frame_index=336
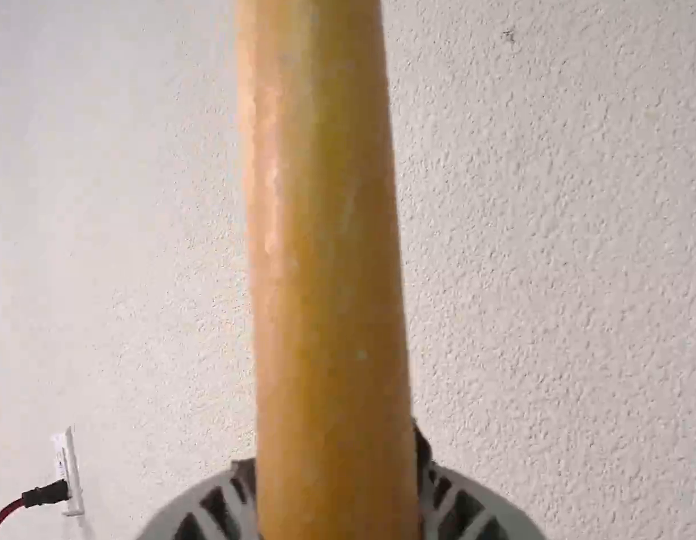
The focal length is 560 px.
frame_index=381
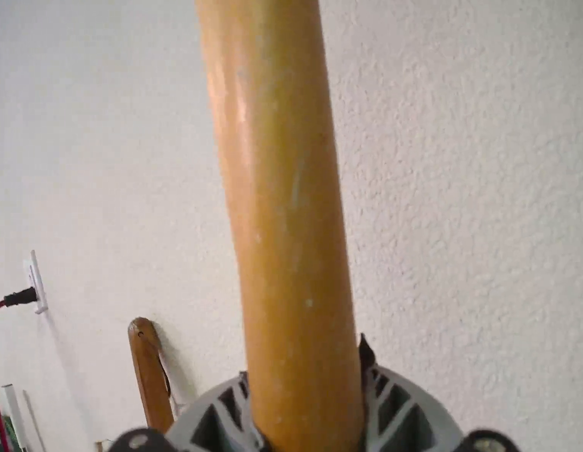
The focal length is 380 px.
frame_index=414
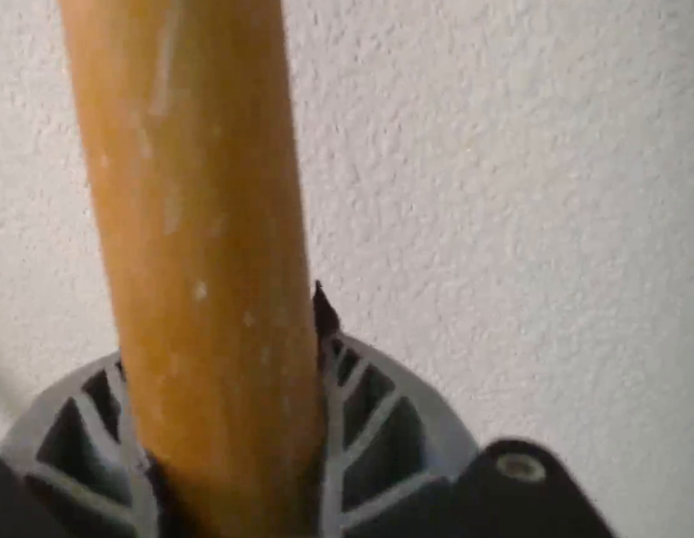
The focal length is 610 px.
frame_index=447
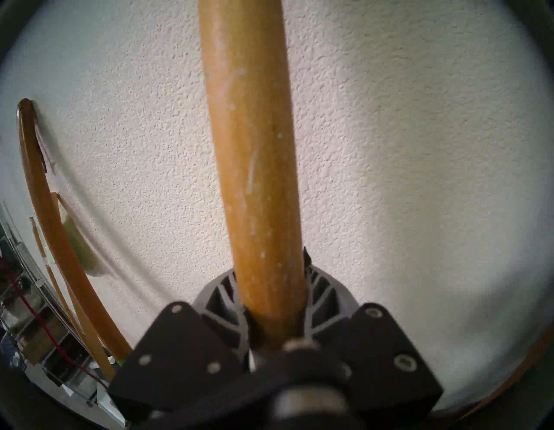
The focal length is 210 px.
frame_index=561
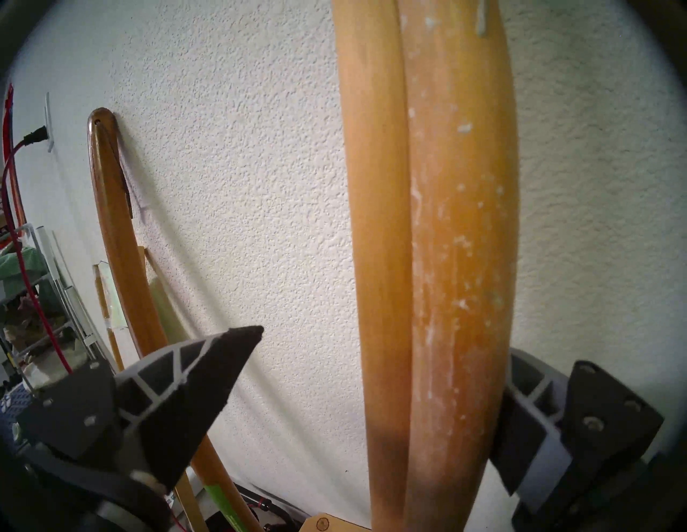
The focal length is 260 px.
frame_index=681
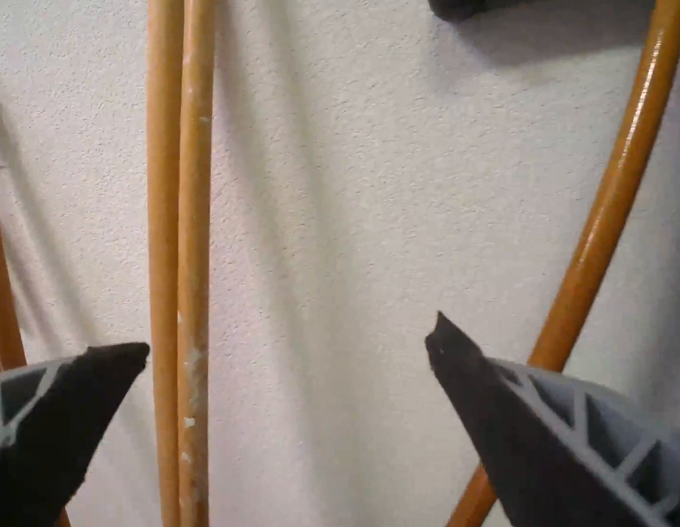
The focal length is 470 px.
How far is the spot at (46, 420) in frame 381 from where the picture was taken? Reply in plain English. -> The image puts the spot at (46, 420) in frame 381 at a depth of 76.3 cm.
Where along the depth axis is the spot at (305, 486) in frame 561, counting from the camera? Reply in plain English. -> Looking through the camera, the spot at (305, 486) in frame 561 is about 40.3 cm away.
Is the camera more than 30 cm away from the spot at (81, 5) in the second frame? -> Yep
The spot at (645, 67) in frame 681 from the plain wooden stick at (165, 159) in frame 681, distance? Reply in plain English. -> A straight line from the spot at (645, 67) in frame 681 to the plain wooden stick at (165, 159) in frame 681 would be 33.8 cm long.
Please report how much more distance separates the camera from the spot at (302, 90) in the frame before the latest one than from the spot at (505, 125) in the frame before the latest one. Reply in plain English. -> The depth gap between the spot at (505, 125) in the frame before the latest one and the farther spot at (302, 90) in the frame before the latest one is 10.4 cm.
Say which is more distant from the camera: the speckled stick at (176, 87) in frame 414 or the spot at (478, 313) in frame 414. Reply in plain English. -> Out of the speckled stick at (176, 87) in frame 414 and the spot at (478, 313) in frame 414, the one further from the camera is the spot at (478, 313) in frame 414.
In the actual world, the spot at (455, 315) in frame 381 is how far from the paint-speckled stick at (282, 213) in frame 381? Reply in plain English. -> In the real scene, the spot at (455, 315) in frame 381 and the paint-speckled stick at (282, 213) in frame 381 are separated by 23.0 cm, point to point.
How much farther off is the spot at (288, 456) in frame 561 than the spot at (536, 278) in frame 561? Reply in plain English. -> The offset in depth of the spot at (288, 456) in frame 561 relative to the spot at (536, 278) in frame 561 is 23.7 cm.
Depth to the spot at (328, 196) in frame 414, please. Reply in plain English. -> The z-distance from the camera to the spot at (328, 196) in frame 414 is 25.6 cm.
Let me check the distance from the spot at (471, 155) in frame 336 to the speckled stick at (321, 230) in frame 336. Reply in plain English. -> Measured point to point, the spot at (471, 155) in frame 336 and the speckled stick at (321, 230) in frame 336 are 28.9 cm apart.
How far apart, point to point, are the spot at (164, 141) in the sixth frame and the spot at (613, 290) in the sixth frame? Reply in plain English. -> The segment joining the spot at (164, 141) in the sixth frame and the spot at (613, 290) in the sixth frame has a length of 37.9 cm.
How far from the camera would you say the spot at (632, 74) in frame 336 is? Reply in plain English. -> The image puts the spot at (632, 74) in frame 336 at a depth of 28.9 cm.
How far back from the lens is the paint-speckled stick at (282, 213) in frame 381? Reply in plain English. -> As far as I can tell, the paint-speckled stick at (282, 213) in frame 381 is 7.4 cm from the camera.
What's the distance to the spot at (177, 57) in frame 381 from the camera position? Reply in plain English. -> Seen from the camera, the spot at (177, 57) in frame 381 lies at a depth of 41.4 cm.
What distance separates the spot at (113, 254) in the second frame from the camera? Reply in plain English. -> The spot at (113, 254) in the second frame lies at roughly 50.9 cm from the camera.
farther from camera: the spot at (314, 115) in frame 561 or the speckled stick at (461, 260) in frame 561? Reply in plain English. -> For the spot at (314, 115) in frame 561 versus the speckled stick at (461, 260) in frame 561, the deeper object is the spot at (314, 115) in frame 561.
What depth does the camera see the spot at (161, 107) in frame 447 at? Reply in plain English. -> The spot at (161, 107) in frame 447 is at a depth of 17.4 cm.
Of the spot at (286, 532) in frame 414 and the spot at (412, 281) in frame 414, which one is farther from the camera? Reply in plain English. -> Given the spot at (412, 281) in frame 414 and the spot at (286, 532) in frame 414, the farther one from the lens is the spot at (412, 281) in frame 414.
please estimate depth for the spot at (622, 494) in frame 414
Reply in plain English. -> The estimated depth of the spot at (622, 494) in frame 414 from the camera is 31.3 cm.
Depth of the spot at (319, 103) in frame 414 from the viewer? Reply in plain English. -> The z-distance from the camera to the spot at (319, 103) in frame 414 is 23.5 cm.
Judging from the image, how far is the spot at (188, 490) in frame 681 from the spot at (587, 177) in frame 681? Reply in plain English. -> Measured in 3D, the distance from the spot at (188, 490) in frame 681 to the spot at (587, 177) in frame 681 is 39.5 cm.
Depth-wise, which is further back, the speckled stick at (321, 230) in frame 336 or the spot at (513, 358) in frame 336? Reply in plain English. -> Of the speckled stick at (321, 230) in frame 336 and the spot at (513, 358) in frame 336, the one sitting further away is the spot at (513, 358) in frame 336.
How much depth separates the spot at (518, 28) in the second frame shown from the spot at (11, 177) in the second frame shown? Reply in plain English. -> Relative to the camera, the spot at (11, 177) in the second frame shown is deeper than the spot at (518, 28) in the second frame shown by 50.5 cm.
